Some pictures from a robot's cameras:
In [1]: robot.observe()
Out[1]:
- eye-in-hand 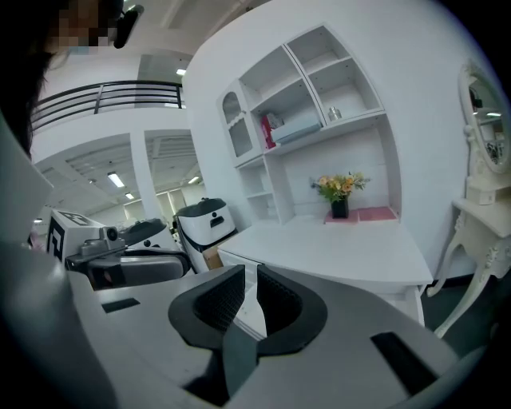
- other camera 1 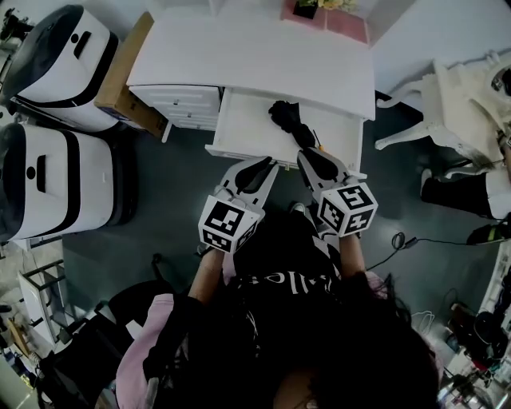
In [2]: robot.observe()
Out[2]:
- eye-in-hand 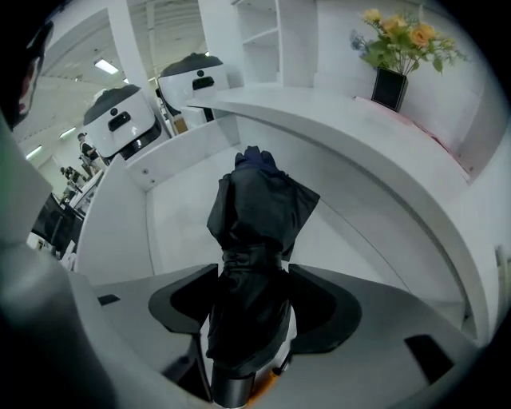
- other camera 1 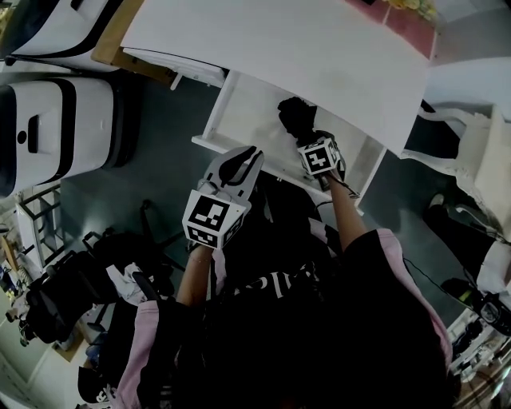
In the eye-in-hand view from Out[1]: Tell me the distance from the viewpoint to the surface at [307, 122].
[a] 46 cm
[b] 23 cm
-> [a] 46 cm
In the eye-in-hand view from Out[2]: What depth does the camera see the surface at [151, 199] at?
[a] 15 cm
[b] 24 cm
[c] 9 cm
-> [b] 24 cm
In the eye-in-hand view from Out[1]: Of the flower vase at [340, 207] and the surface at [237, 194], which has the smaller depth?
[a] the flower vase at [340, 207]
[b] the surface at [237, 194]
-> [a] the flower vase at [340, 207]
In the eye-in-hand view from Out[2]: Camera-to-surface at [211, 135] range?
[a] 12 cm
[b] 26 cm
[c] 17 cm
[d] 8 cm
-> [b] 26 cm
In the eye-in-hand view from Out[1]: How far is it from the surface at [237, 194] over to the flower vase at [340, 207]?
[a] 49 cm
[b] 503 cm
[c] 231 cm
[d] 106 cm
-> [d] 106 cm
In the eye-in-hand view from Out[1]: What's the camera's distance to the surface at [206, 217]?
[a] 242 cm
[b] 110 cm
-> [b] 110 cm
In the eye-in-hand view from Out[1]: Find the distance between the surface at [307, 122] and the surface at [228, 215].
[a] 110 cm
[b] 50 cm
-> [a] 110 cm
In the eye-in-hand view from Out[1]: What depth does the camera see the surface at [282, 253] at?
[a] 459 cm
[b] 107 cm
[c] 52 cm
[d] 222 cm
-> [c] 52 cm
